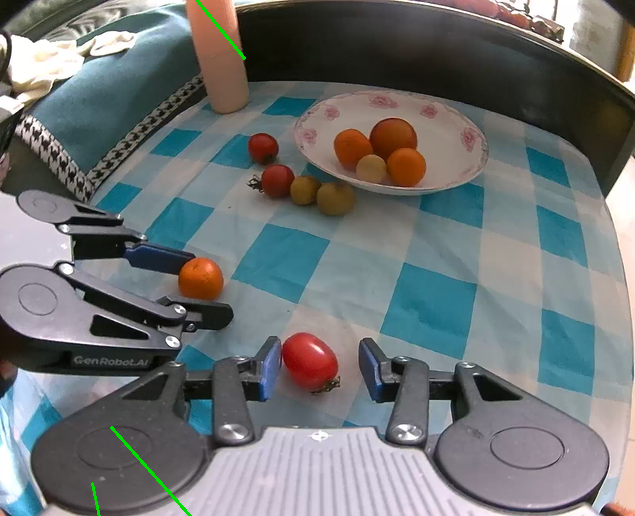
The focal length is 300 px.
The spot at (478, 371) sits 81 mm from the camera.
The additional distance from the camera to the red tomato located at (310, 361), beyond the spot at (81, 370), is 49 mm.
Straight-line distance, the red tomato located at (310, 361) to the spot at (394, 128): 202 mm.
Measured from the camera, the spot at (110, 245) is 148 mm away.
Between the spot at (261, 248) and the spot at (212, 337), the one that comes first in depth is the spot at (212, 337).
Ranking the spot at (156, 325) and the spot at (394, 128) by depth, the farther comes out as the spot at (394, 128).
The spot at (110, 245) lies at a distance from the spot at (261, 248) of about 112 mm.
